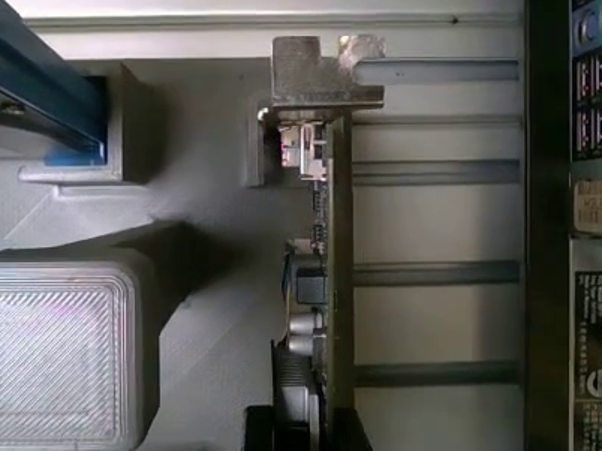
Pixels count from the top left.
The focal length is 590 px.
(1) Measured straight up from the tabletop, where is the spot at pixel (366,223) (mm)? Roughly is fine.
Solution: ~0 mm
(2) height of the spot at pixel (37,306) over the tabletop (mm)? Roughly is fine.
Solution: ~139 mm
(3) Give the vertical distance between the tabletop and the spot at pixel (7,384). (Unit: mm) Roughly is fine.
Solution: ~139 mm
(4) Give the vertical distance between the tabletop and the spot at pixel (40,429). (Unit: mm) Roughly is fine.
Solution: ~139 mm
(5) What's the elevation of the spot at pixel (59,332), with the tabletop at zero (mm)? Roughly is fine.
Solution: ~139 mm
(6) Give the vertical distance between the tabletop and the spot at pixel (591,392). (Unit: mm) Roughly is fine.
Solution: ~21 mm
